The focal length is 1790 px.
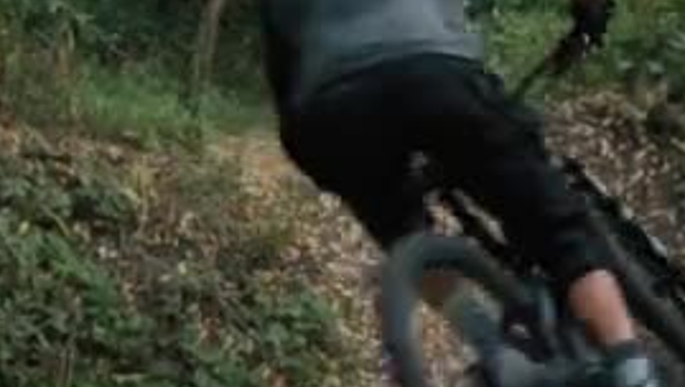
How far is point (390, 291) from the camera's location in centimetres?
430

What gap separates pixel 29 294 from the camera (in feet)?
20.1

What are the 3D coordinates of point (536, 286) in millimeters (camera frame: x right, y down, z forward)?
(502, 241, 4633)

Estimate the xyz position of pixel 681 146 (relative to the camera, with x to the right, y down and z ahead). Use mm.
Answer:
(1539, -215, 8103)

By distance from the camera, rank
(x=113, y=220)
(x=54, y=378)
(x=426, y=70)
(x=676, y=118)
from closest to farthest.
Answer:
1. (x=426, y=70)
2. (x=54, y=378)
3. (x=113, y=220)
4. (x=676, y=118)

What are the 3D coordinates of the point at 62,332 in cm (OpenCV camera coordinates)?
(-94, 47, 606)

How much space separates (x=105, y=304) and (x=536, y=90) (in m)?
3.85

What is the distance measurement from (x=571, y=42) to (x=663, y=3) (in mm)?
4187

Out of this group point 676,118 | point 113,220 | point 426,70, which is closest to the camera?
point 426,70

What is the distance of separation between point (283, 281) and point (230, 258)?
0.81 feet

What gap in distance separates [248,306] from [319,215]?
1.69 metres

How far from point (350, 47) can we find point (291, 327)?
2.67 meters

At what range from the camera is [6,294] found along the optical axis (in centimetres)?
609

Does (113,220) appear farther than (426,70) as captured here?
Yes

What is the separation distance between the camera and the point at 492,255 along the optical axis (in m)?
4.81

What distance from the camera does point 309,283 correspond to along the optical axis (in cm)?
750

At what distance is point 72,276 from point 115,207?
0.69 meters

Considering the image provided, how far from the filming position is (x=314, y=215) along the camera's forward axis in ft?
27.7

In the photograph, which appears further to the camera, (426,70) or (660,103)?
(660,103)

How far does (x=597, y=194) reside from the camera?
527 centimetres

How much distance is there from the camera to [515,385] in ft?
14.1

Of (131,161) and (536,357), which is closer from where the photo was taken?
(536,357)

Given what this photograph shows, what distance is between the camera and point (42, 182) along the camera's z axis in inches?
269
